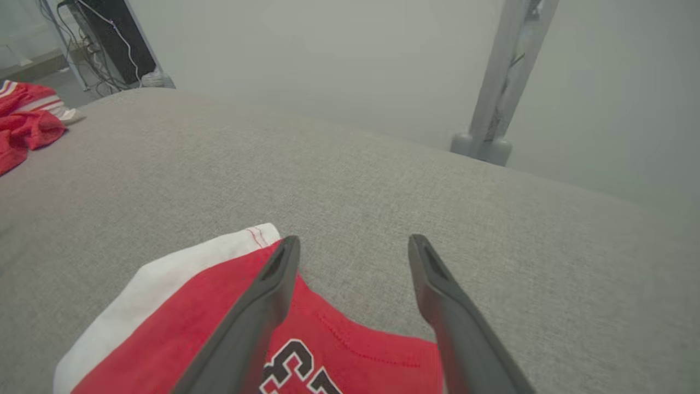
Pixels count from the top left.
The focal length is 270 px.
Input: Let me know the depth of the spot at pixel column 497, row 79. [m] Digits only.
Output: 0.457
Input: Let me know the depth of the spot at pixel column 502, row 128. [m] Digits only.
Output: 0.513
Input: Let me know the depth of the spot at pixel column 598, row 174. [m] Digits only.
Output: 0.475
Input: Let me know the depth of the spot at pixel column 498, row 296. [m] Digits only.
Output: 0.168
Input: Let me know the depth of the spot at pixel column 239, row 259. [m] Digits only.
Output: 0.142
